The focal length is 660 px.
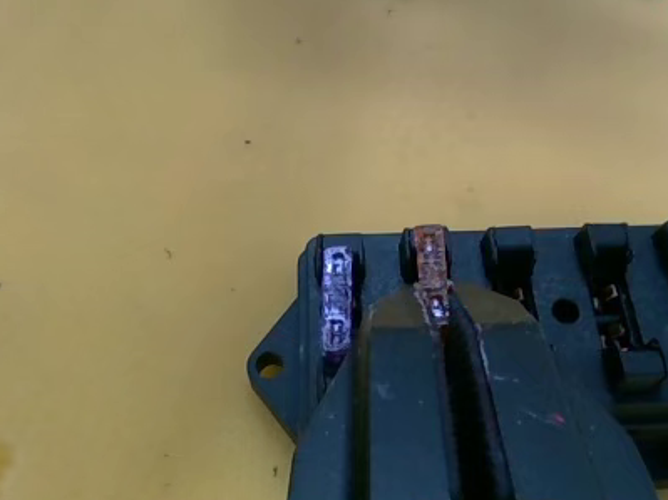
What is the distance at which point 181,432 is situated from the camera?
0.13 metres

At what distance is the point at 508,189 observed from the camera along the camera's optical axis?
16.1 centimetres

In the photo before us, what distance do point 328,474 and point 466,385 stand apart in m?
0.02

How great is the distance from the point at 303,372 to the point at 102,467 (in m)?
0.04

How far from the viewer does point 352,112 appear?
0.17 m

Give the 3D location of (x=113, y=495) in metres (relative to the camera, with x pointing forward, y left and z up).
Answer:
(0.129, 0.042, -0.047)

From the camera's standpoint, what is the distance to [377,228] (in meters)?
0.15

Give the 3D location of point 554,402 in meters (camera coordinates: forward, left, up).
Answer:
(0.066, -0.023, -0.016)

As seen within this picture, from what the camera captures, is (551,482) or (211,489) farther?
(211,489)

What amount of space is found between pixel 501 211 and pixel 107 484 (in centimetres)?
10.4

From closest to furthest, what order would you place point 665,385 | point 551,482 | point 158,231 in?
point 551,482 < point 665,385 < point 158,231

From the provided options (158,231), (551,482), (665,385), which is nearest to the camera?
(551,482)

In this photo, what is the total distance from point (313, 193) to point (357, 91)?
3.5cm

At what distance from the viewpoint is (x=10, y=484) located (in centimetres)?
13.0

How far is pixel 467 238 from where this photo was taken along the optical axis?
0.13 metres

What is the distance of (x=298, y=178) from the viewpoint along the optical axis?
0.525ft

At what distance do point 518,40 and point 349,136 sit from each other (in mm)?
62

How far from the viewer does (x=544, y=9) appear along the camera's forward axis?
19.3cm

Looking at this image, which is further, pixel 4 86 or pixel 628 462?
pixel 4 86

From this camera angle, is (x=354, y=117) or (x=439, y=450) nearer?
(x=439, y=450)

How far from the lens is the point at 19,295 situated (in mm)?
144

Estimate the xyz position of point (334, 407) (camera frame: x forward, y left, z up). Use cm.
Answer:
(7.1, 0.0, -1.7)
